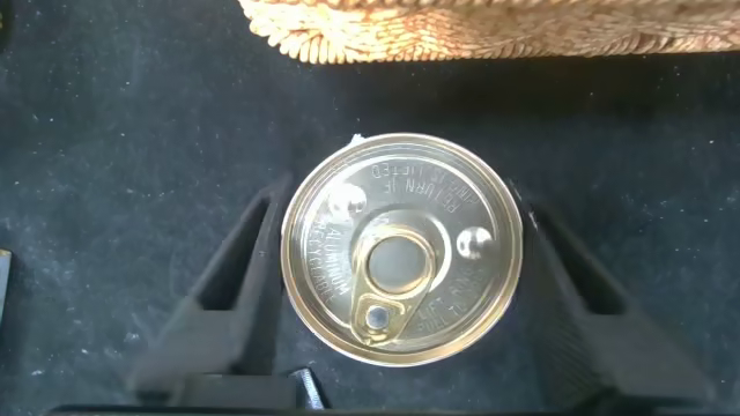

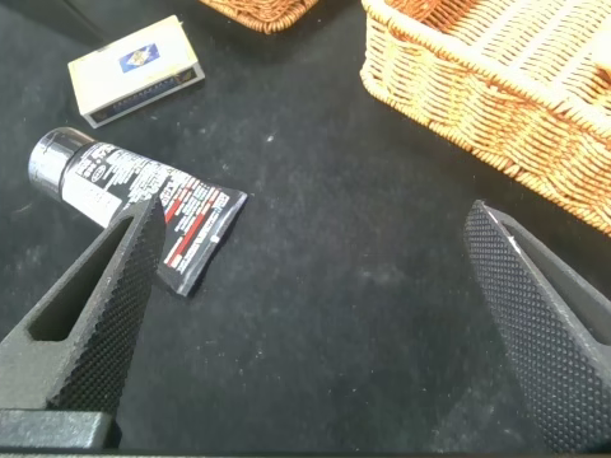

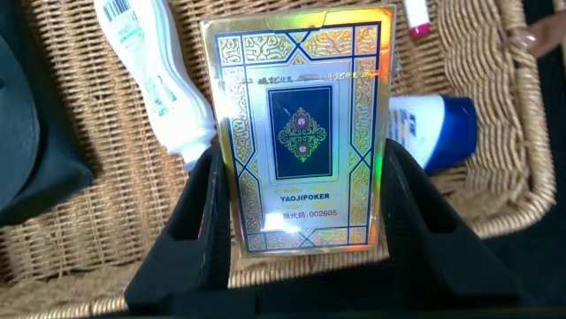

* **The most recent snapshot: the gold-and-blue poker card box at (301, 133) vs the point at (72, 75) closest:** gold-and-blue poker card box at (301, 133)
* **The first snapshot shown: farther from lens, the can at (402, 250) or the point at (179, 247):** point at (179, 247)
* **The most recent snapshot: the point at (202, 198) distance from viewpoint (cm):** 9.8
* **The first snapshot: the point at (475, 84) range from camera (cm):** 12.3
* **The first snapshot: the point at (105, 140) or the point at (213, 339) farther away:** point at (105, 140)
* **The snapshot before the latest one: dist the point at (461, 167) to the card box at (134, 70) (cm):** 24.9
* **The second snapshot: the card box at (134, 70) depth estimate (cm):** 31.3
